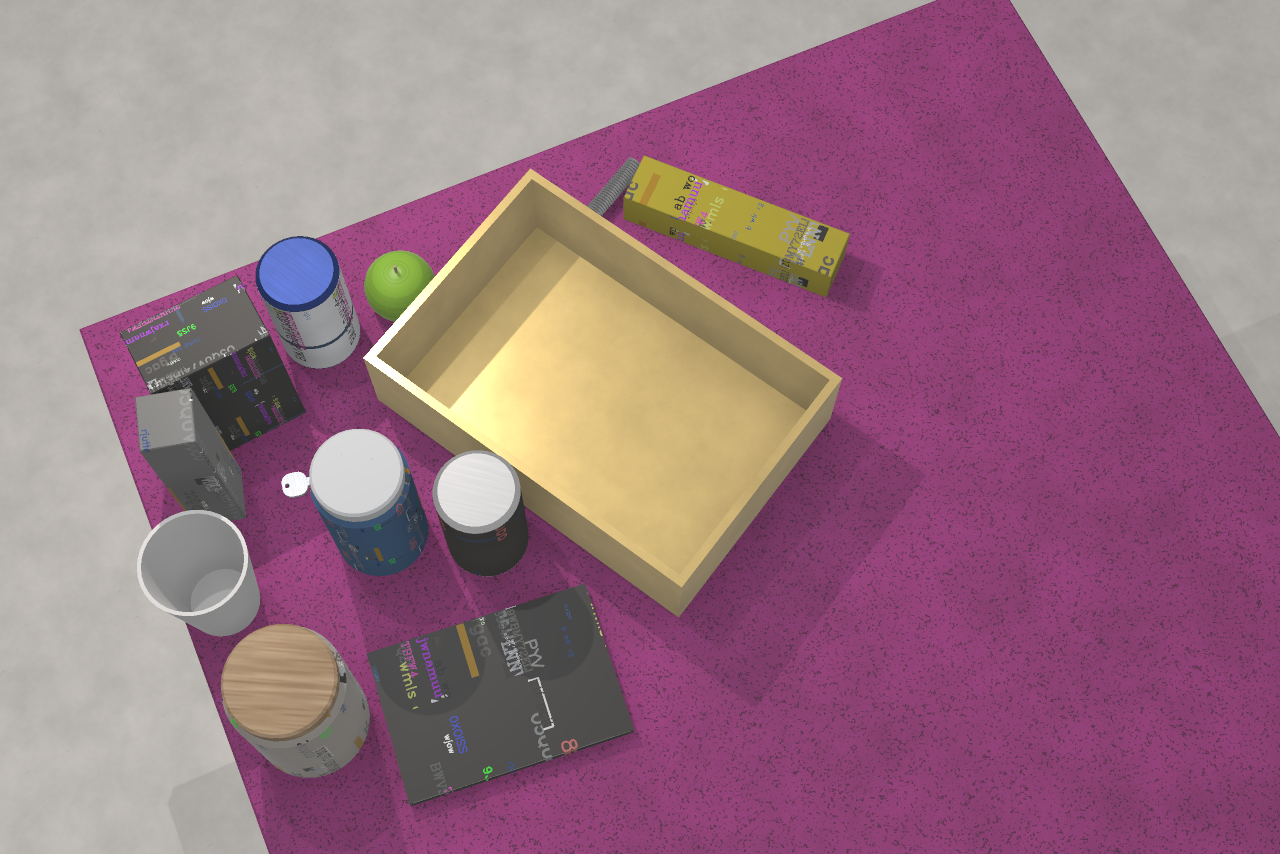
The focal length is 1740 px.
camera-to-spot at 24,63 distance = 2.44 m
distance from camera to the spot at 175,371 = 1.29 m
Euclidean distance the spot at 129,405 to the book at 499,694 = 0.40 m
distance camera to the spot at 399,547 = 1.35 m
